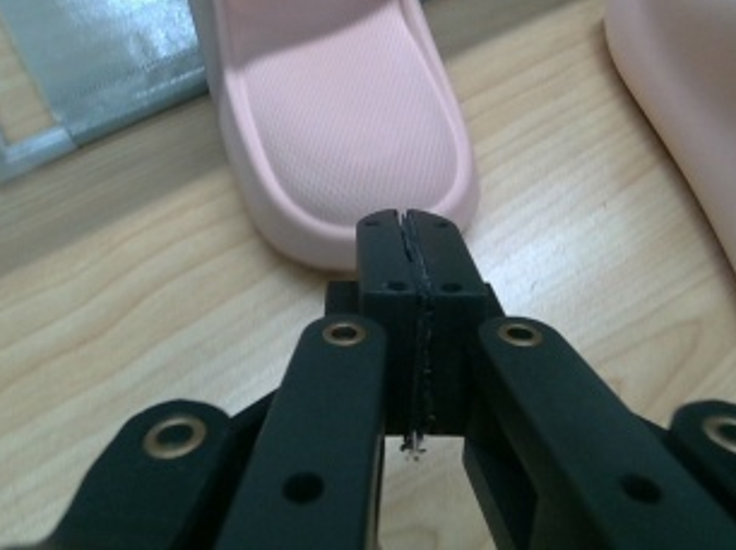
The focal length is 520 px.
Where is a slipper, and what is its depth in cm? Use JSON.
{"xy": [340, 121], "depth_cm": 18.2}
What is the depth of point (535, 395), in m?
0.063
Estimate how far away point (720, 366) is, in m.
0.172
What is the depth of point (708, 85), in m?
0.194
